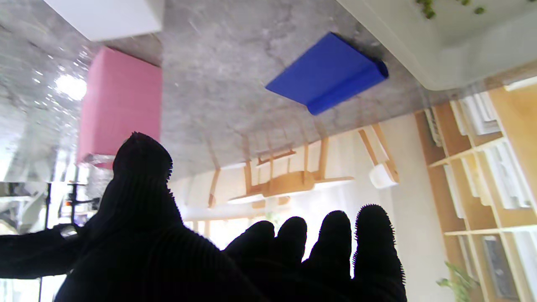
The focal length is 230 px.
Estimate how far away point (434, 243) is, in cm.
35.2
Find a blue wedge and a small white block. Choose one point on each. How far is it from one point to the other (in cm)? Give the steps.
Blue wedge: pixel (331, 73), depth ≈ 27.5 cm
Small white block: pixel (105, 17), depth ≈ 14.8 cm
Offset in the image plane ≈ 18.6 cm
Depth offset = 27.5 - 14.8 = 12.7 cm
Distance = √(offset in the image plane² + depth offset²) = √(18.6² + 12.7²) = 22.5 cm
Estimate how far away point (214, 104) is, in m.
0.342
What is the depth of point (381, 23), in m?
0.156
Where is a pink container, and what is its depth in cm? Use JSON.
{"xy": [122, 100], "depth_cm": 21.1}
